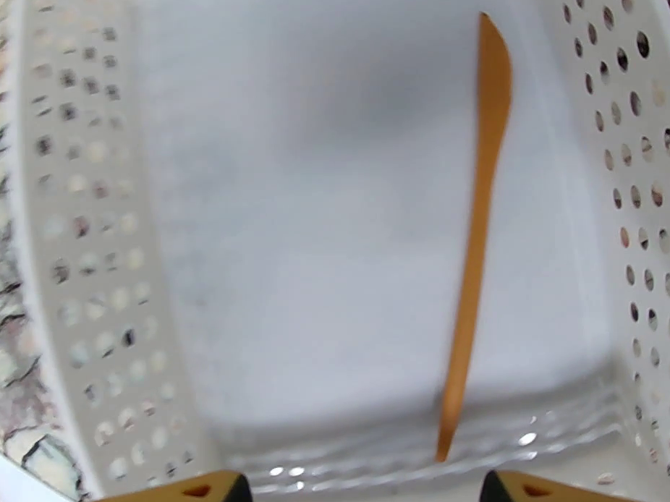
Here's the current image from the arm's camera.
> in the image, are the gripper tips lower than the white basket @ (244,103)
yes
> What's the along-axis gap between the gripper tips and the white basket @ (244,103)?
14.2 centimetres
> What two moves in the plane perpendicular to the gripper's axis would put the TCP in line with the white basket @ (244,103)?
left 5.6 centimetres / up 3.6 centimetres
